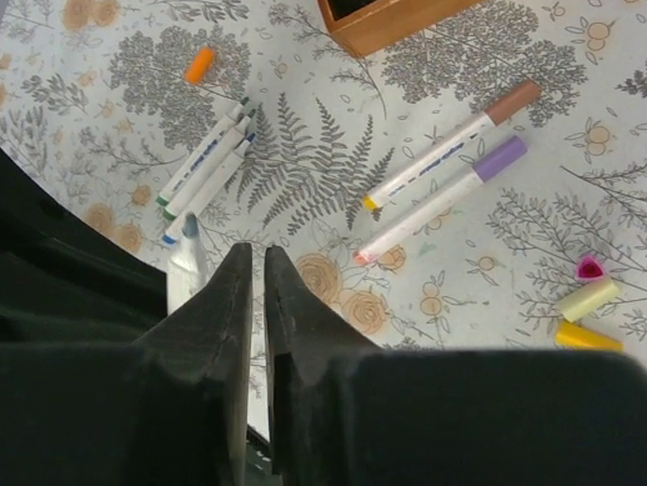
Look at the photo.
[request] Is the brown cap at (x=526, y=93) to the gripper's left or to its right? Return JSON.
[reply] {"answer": "right"}
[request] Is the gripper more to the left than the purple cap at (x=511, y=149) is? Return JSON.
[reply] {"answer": true}
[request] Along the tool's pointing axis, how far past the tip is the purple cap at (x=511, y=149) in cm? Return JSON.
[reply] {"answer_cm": 13.6}
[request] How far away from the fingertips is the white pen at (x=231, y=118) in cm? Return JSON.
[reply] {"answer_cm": 27.5}
